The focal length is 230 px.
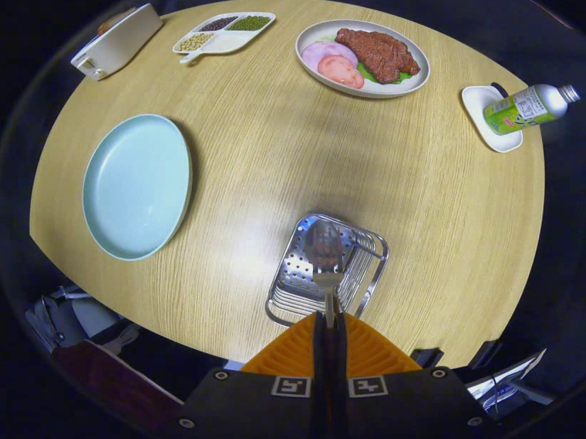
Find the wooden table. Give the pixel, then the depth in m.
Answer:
(297, 148), 0.267 m

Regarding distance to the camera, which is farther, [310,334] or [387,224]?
[387,224]

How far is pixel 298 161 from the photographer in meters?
0.267

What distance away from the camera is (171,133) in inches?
9.80

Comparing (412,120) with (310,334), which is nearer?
(310,334)

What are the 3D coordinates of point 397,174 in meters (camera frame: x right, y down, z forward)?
(0.128, -0.066, 0.264)

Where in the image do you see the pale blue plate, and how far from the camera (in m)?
(137, 185), 0.262 m

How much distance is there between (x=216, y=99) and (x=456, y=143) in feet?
1.133

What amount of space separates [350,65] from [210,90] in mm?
197

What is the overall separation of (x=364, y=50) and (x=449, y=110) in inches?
6.60

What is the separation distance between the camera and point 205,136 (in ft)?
0.867

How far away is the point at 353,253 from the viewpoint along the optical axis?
0.261 meters

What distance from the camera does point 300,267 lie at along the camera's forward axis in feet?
0.851

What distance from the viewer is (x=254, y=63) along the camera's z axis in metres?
0.263

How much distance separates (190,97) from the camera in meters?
0.263

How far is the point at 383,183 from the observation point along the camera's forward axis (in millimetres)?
265

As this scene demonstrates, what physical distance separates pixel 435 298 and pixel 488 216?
165 mm

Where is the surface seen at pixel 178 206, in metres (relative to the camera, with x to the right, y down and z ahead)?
(-0.140, -0.018, 0.258)

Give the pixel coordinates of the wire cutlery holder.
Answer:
(298, 273)
